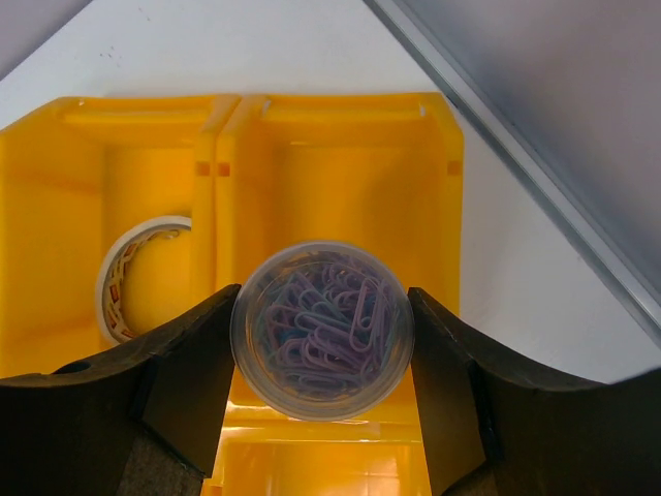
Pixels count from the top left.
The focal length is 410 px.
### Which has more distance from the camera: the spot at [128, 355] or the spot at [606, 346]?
The spot at [606, 346]

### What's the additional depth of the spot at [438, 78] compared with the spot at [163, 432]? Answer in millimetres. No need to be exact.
Around 193 mm

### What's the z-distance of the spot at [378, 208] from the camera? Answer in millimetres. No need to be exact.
Around 269 mm

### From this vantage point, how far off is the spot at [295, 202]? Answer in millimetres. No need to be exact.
Around 272 mm

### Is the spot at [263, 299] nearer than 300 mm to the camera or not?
Yep

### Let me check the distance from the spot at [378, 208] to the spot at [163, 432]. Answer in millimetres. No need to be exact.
Around 207 mm

